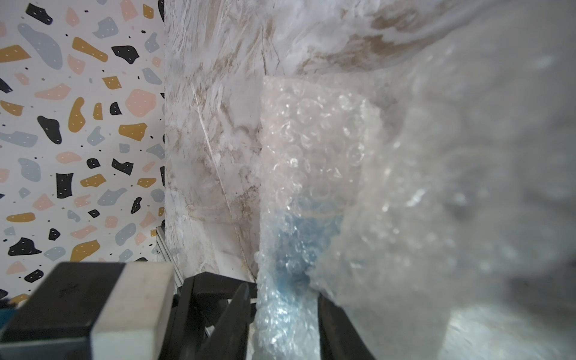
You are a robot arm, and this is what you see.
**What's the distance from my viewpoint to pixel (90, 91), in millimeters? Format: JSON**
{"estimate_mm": 407}

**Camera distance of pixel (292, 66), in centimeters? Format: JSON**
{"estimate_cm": 16.2}

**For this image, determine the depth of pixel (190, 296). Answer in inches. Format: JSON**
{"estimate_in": 6.1}

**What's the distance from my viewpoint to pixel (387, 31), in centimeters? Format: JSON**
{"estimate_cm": 11.1}

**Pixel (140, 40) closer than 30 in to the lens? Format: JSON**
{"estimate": true}

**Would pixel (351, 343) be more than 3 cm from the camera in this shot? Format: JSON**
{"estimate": true}

